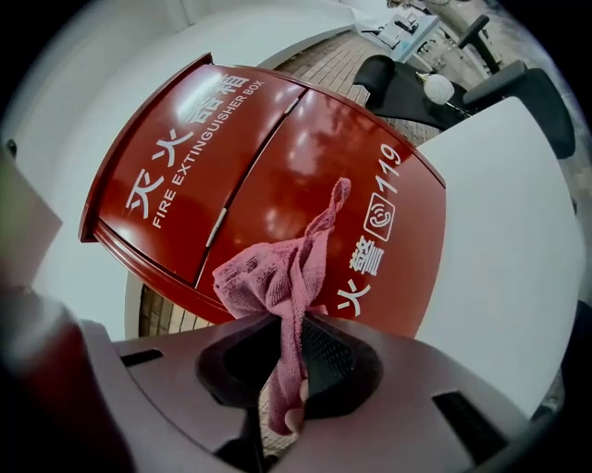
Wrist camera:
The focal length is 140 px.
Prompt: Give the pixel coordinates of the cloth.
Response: column 278, row 278

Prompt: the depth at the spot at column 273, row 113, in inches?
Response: 4.8

